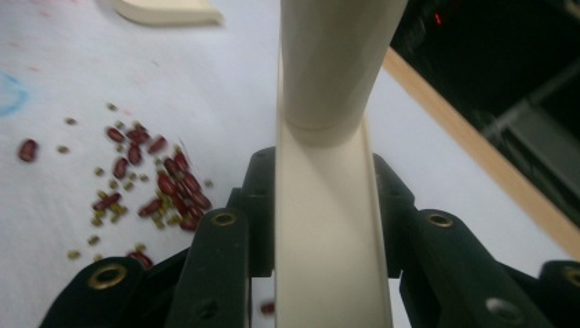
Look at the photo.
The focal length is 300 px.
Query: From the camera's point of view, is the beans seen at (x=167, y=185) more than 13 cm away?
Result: yes
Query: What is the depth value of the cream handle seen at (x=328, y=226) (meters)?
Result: About 0.077 m from the camera.
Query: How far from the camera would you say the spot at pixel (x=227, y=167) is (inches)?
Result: It's roughly 8.8 in from the lens.
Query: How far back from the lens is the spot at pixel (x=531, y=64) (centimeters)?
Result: About 129.8 cm.
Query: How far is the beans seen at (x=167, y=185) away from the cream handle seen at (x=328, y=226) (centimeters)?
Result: Looks like 15.0 cm.
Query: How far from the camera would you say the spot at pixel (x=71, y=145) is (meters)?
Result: Roughly 0.192 m.
